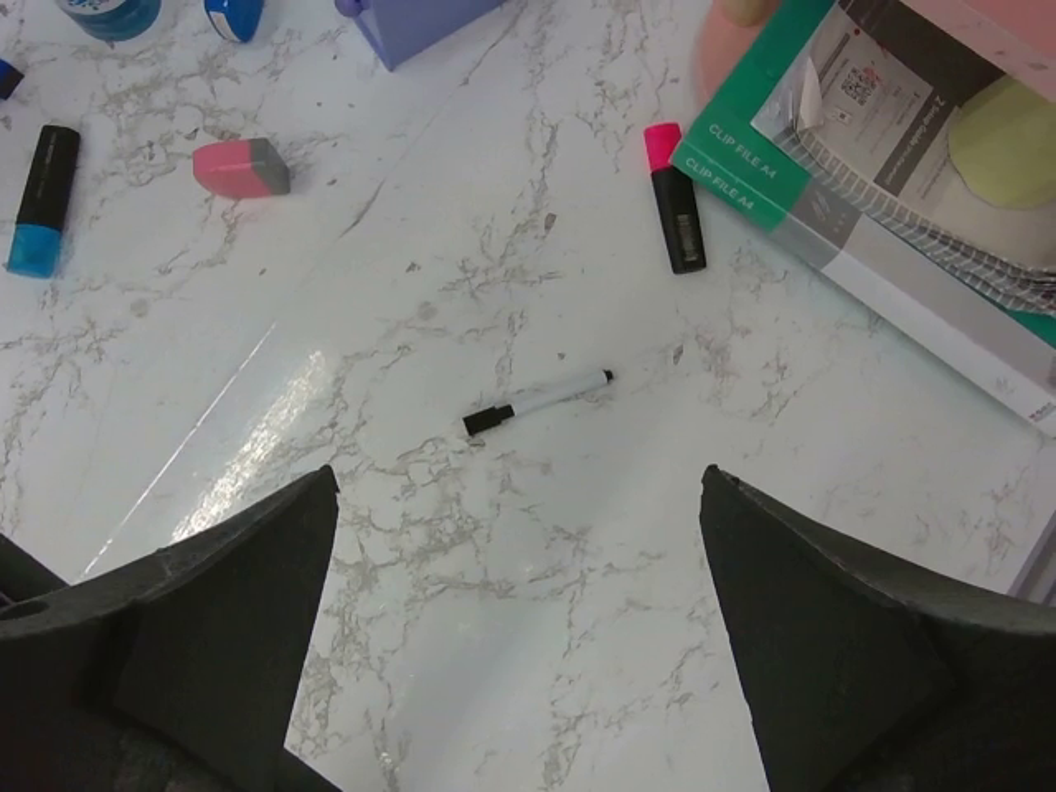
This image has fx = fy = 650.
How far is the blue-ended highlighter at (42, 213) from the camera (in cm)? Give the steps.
True size ≈ 10.5 cm
Edges: (29, 276), (62, 128)
Size in the image = √((62 - 29)² + (276 - 128)²) = 152 px
Depth = focal length × true size / size in the image = 650 × 10.5 / 152 = 44.9 cm
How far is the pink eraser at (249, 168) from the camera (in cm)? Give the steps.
True size ≈ 5.7 cm
Edges: (193, 173), (286, 166)
Size in the image = √((286 - 193)² + (173 - 166)²) = 93 px
Depth = focal length × true size / size in the image = 650 × 5.7 / 93 = 39.8 cm
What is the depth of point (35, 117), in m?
0.448
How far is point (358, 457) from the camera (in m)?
0.429
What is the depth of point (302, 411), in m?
0.431
